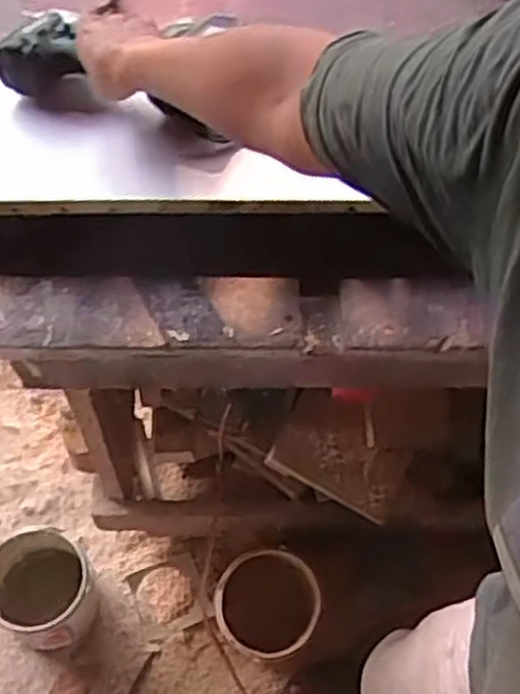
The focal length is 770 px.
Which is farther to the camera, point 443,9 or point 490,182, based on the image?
point 443,9

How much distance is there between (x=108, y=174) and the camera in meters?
0.80

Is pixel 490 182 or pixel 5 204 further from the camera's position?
pixel 5 204

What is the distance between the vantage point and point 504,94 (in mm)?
316

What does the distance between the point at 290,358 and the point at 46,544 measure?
834mm

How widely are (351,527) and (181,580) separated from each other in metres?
0.36

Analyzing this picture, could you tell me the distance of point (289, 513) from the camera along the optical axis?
1369 mm

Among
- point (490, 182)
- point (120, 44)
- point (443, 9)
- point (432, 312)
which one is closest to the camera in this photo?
point (490, 182)

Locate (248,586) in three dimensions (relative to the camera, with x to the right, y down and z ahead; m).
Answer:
(-0.022, 0.470, 1.486)

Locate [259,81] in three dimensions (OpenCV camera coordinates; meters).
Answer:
(0.000, -0.182, 0.542)

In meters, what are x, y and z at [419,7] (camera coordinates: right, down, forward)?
(0.210, -0.443, 1.032)

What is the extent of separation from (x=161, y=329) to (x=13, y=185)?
20.8cm

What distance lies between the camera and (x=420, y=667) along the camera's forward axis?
0.75 metres

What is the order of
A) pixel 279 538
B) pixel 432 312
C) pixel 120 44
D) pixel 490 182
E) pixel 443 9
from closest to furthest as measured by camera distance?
pixel 490 182, pixel 120 44, pixel 432 312, pixel 443 9, pixel 279 538

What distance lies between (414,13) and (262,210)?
0.41 meters

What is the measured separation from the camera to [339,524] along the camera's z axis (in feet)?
4.63

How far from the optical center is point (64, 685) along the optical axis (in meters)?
1.44

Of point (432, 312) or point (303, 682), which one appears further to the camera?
point (303, 682)

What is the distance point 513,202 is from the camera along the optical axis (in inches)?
12.66

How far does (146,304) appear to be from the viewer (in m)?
0.80

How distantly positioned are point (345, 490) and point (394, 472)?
0.10 metres

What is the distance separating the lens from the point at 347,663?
143.9 cm

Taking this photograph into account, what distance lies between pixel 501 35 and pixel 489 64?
0.046ft
